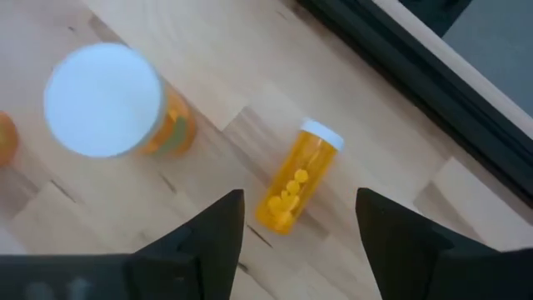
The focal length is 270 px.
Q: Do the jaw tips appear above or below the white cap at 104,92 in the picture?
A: below
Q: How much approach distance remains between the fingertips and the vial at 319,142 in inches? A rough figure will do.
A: 2 inches
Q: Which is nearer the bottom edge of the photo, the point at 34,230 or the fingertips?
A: the point at 34,230
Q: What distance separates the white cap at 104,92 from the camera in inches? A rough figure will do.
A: 4 inches
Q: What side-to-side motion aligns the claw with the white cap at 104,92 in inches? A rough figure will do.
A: 3 inches to the left
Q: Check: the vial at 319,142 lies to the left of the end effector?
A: no
